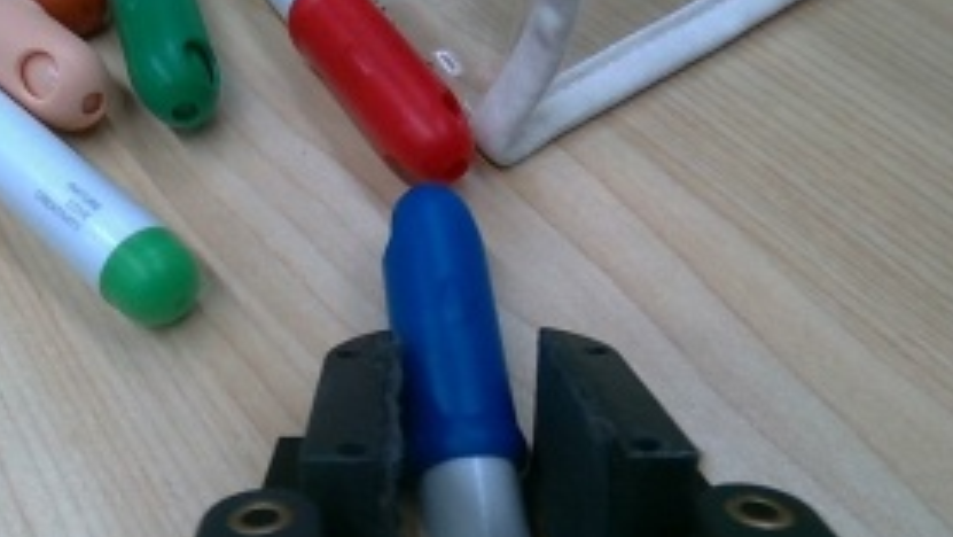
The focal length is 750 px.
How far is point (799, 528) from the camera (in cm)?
6.6
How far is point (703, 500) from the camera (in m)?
0.069
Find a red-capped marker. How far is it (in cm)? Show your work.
Position in the image: (373, 74)
Edge pixels: (315, 72), (383, 19)
Size in pixels = sqrt((383 - 315)^2 + (72 - 19)^2) = 86 px
True size ≈ 1.6 cm
Distance from the camera = focal length * true size / size in pixels = 750 * 1.6 / 86 = 14.0 cm
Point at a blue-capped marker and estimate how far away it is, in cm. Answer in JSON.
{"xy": [445, 342], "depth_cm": 9.4}
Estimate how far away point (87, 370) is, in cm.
12.0
